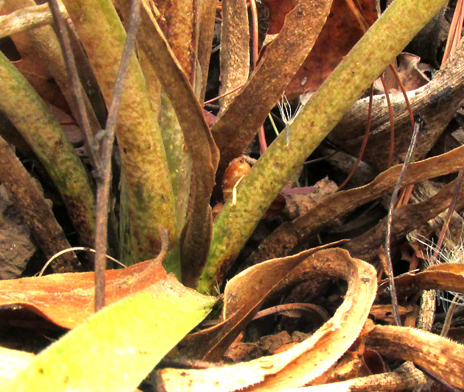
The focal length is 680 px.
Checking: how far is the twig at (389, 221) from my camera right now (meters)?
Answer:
0.169 meters
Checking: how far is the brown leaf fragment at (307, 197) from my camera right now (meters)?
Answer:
0.186 meters
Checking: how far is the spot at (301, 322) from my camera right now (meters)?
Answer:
0.181 meters
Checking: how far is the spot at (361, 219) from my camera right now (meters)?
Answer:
0.198 meters
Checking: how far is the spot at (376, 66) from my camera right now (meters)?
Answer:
0.165 meters
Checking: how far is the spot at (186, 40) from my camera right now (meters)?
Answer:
0.168 meters
